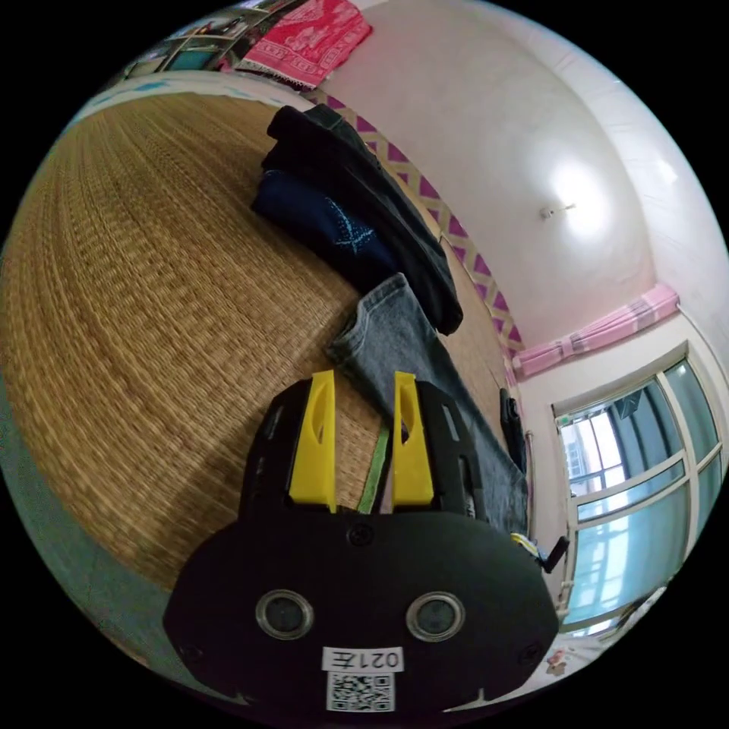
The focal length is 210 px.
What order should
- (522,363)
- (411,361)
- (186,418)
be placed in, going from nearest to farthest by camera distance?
(186,418), (411,361), (522,363)

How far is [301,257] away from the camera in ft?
0.694

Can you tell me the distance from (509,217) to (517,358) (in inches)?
53.85

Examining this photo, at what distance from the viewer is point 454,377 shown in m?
0.383

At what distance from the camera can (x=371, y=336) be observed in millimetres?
236

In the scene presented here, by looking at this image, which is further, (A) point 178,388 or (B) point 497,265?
(B) point 497,265

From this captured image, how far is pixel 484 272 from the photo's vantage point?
1.658 metres

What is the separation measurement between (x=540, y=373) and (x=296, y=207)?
2.349 meters

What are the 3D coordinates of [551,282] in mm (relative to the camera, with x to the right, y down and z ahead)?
(1672, -804, 1415)

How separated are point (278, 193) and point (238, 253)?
7.8cm

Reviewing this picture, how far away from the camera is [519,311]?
1.750 metres

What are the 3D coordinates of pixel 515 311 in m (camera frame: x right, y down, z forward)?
(1.452, -0.580, 1.772)

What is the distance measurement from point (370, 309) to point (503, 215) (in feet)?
6.293

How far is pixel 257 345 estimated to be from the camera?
0.487 ft

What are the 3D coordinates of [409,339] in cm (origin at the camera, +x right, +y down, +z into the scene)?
(6.0, -4.4, 29.9)

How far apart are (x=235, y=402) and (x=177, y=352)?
0.051 metres

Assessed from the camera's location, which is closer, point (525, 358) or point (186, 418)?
point (186, 418)

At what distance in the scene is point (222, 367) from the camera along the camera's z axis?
0.404ft

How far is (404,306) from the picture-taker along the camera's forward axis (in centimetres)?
28.6

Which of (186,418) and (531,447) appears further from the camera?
(531,447)

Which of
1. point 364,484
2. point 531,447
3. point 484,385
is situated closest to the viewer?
point 364,484

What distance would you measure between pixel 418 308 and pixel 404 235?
107 mm

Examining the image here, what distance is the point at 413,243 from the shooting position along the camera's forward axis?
24.3 cm
